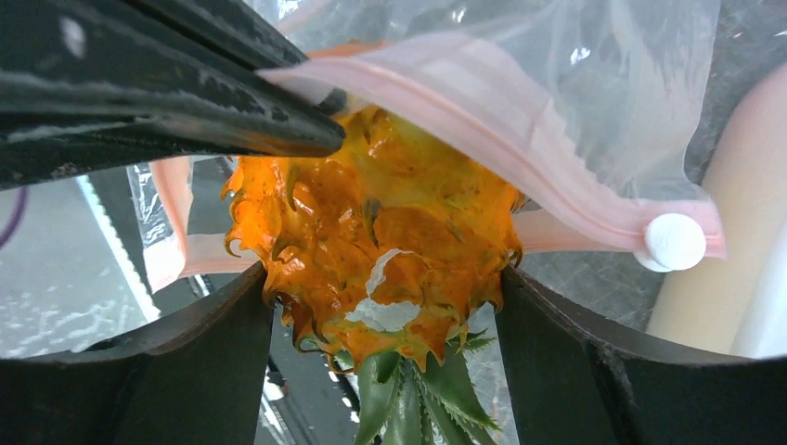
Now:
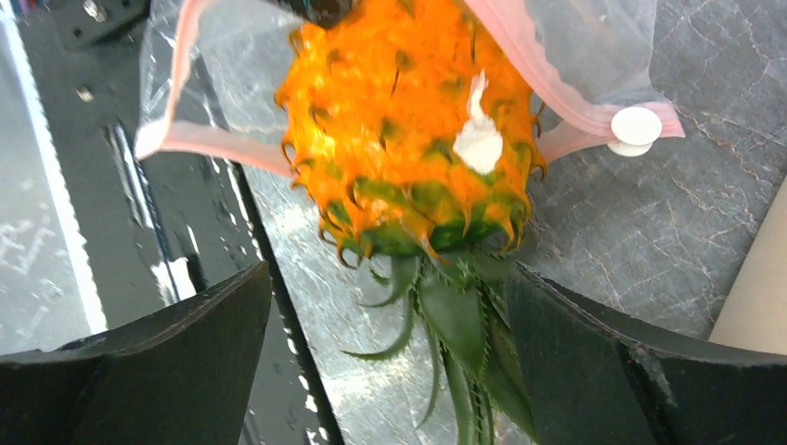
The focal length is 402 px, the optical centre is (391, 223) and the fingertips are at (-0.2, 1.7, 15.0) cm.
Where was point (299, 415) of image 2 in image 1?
[346, 426]
